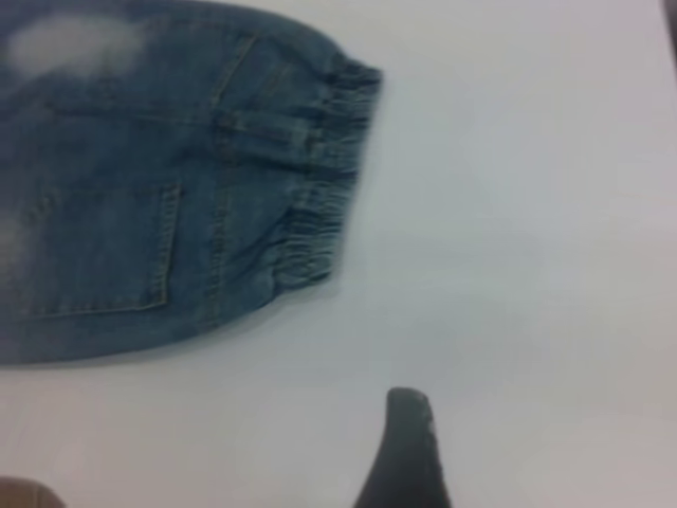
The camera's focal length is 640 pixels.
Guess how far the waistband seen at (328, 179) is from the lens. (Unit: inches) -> Its depth is about 19.7in.
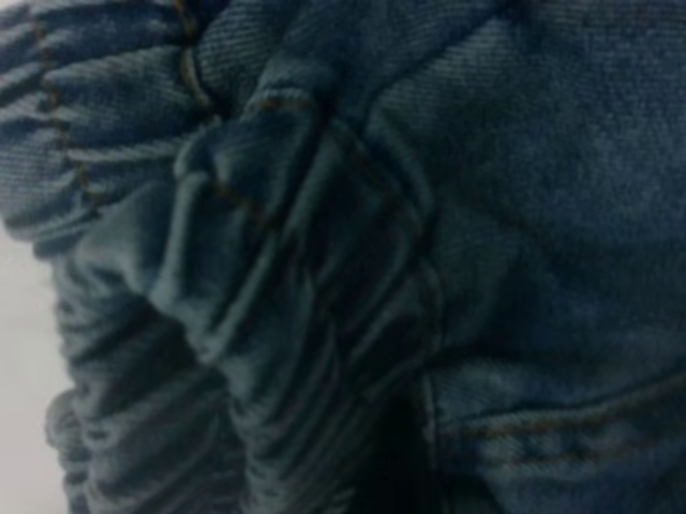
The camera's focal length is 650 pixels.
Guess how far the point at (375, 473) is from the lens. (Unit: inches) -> Its depth is about 3.7in.
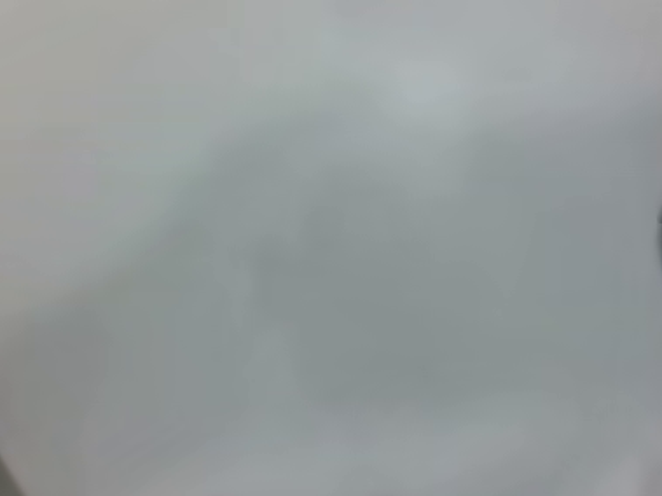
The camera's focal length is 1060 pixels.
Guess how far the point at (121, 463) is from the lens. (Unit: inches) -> Its depth is about 11.7in.
